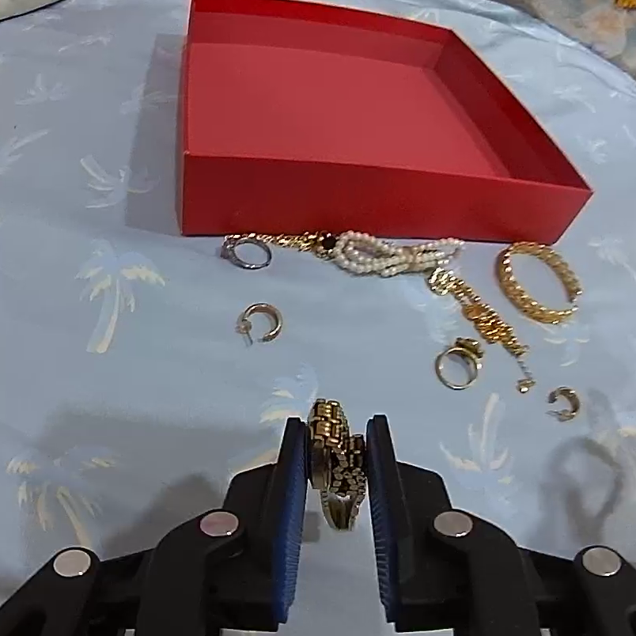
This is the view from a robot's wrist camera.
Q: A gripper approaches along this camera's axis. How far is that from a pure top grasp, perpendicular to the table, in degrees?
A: about 37 degrees
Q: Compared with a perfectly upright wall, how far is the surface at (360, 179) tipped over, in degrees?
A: about 2 degrees
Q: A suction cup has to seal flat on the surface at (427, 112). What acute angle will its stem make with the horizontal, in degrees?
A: about 89 degrees
